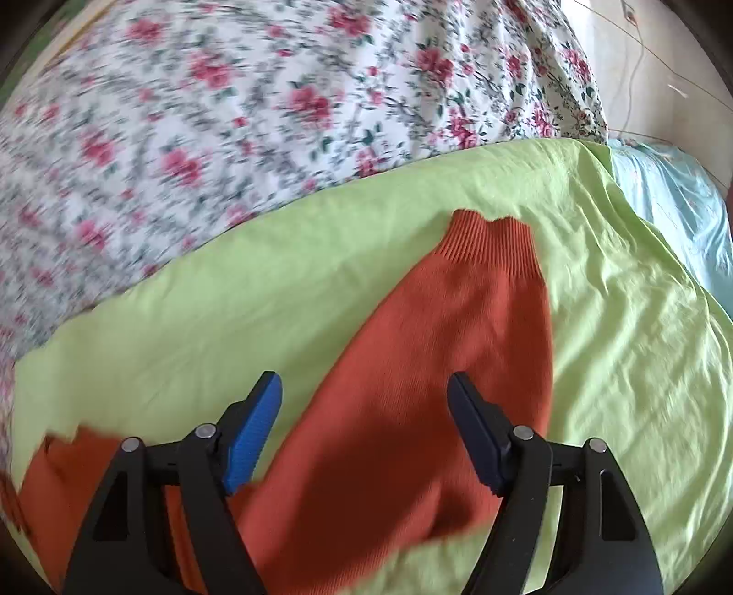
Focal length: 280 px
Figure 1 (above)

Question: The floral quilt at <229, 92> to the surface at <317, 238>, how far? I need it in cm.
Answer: approx 18.1 cm

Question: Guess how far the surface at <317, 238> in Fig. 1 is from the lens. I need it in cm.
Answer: The depth is 22.7 cm.

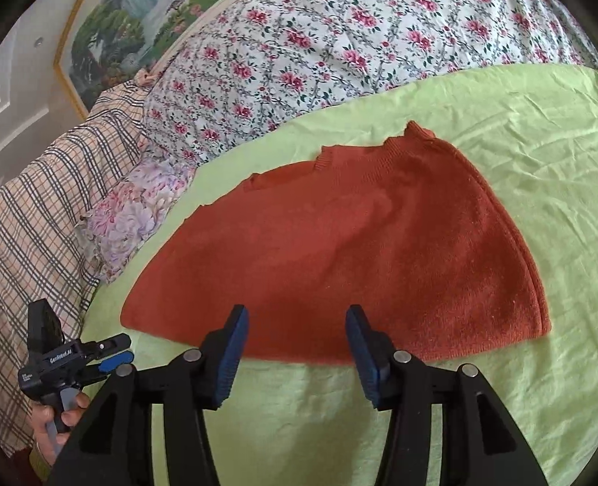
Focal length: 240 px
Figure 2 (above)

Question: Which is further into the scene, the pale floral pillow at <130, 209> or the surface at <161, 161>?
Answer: The more distant is the surface at <161, 161>.

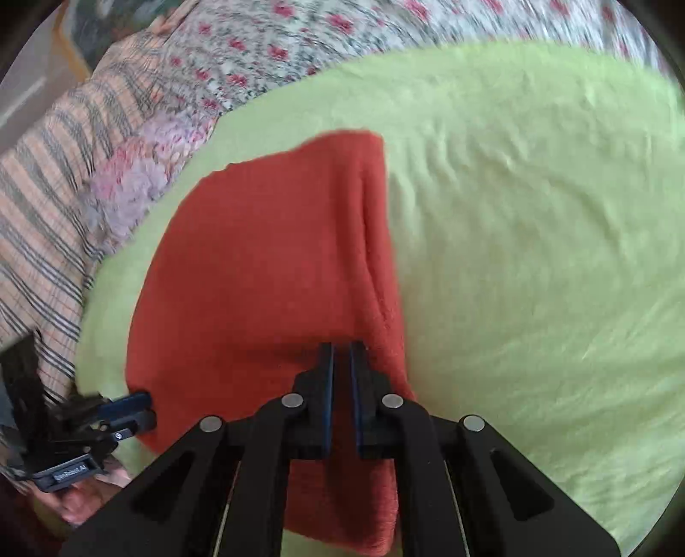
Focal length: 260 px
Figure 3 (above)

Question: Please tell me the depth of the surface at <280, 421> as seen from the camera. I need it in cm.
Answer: The camera is 6.6 cm from the surface at <280, 421>.

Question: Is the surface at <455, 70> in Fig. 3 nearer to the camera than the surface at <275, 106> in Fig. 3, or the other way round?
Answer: The surface at <455, 70> in Fig. 3 is in front.

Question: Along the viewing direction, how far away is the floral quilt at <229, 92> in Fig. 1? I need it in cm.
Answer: Maybe 19.4 cm.

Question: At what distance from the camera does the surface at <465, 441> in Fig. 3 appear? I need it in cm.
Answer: About 5.8 cm.

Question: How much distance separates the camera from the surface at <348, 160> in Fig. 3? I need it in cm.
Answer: Roughly 16.2 cm.

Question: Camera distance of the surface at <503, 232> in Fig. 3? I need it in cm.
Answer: Approximately 12.8 cm.

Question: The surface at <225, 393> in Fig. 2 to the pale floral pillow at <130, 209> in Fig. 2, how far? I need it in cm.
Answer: 71.5 cm or so.

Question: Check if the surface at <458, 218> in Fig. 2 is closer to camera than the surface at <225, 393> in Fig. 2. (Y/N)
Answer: N

